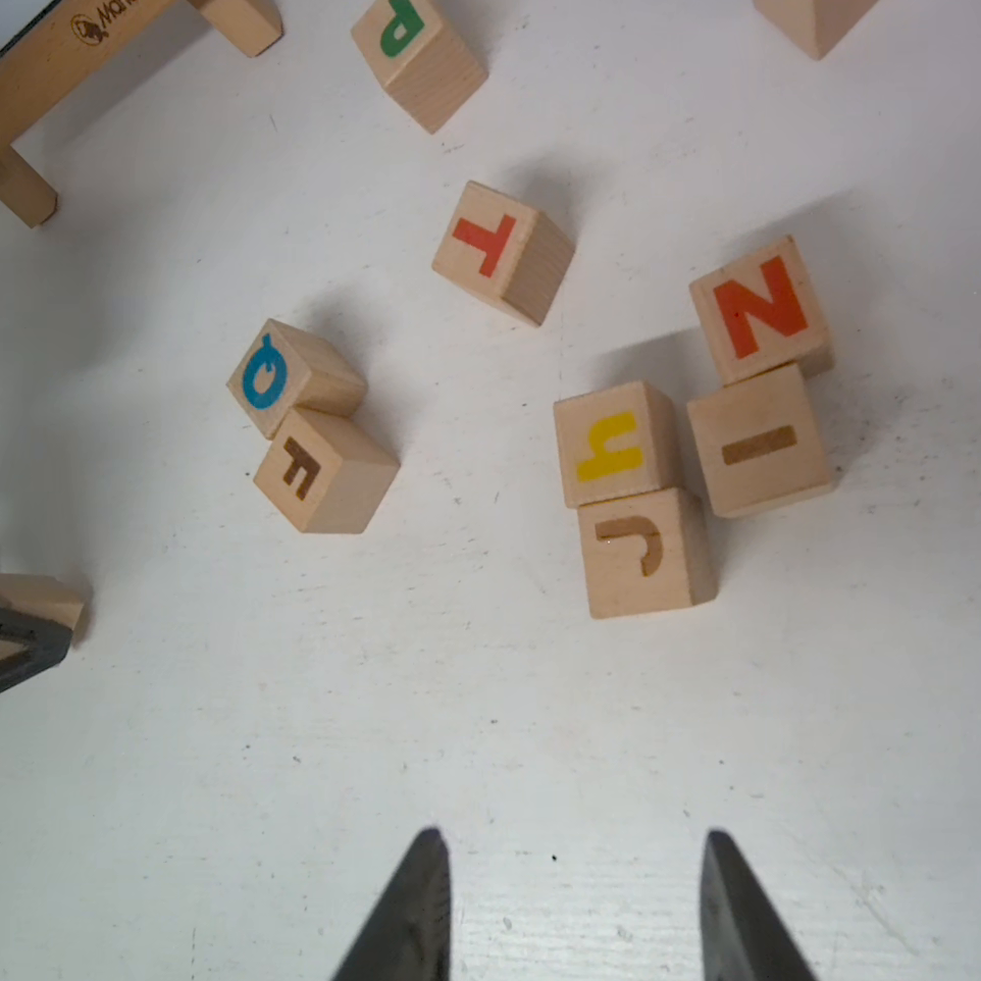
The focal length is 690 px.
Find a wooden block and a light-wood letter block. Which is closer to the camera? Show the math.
Wooden block: at (429, 72), depth ~ 23.8 cm
Light-wood letter block: at (504, 251), depth ~ 20.9 cm
Compare the depths: 20.9 < 23.8
Closer to the camera: light-wood letter block
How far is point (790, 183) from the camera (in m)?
0.206
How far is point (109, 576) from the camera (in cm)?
31.1
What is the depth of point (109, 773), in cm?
30.0
